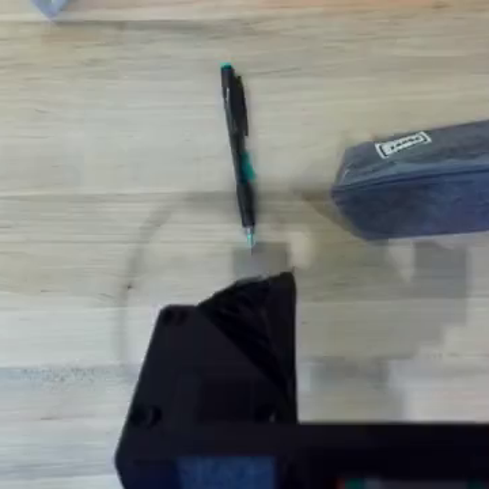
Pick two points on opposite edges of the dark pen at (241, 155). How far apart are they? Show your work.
Real size ≈ 14.3 cm
Edge pixels: (229, 63), (254, 244)
Size in the image = √((254 - 229)² + (244 - 63)²) = 183 px
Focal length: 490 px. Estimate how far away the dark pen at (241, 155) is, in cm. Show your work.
Distance = focal length × real size / size in the image = 490 × 14.3 / 183 = 38.3 cm
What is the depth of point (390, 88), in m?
0.401
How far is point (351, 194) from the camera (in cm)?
34.6
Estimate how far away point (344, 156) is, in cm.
38.7
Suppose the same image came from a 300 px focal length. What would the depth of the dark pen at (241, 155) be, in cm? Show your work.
Distance = focal length × real size / size in the image = 300 × 14.3 / 183 = 23.4 cm
